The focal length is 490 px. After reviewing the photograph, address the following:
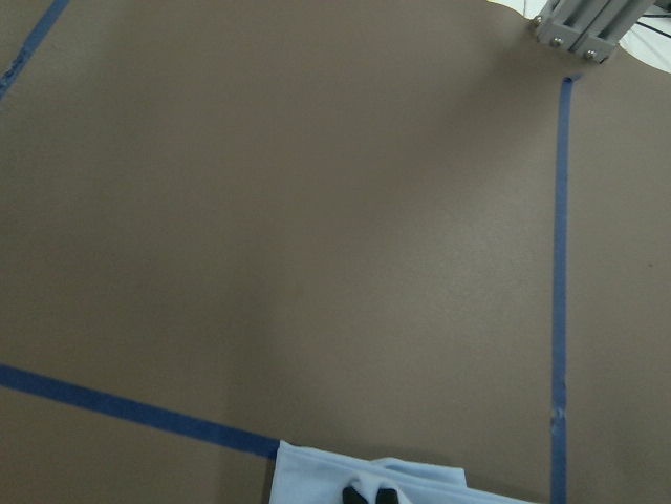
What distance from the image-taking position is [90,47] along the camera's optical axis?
13.50 inches

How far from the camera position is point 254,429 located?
0.27 m

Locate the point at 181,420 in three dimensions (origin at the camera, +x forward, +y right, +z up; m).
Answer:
(0.259, -0.082, -0.088)

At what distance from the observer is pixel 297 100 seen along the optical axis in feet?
1.18

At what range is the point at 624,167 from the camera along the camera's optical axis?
395mm

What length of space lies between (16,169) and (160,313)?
0.426 feet

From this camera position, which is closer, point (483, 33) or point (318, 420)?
point (318, 420)

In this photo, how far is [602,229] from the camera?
0.37 meters

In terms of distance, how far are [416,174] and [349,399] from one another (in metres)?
0.17

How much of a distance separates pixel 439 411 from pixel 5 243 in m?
0.27

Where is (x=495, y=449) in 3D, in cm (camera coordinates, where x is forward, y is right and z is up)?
(28.4, 9.3, -11.3)

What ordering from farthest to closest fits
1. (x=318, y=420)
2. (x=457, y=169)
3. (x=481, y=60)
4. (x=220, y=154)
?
(x=481, y=60), (x=457, y=169), (x=220, y=154), (x=318, y=420)

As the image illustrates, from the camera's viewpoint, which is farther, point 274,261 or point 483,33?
point 483,33

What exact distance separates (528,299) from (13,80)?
374mm

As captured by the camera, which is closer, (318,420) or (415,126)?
(318,420)

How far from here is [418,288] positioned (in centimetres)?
31.7

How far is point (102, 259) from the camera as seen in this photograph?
0.29m

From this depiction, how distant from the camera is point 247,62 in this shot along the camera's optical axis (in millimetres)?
364

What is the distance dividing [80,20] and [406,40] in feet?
0.82

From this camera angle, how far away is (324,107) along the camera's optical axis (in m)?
0.36

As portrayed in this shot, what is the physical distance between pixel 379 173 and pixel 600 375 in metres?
0.20

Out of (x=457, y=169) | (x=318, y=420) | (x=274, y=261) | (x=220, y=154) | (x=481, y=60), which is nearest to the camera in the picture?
(x=318, y=420)

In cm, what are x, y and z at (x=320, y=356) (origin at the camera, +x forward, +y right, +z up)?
(28.7, -0.9, -6.0)
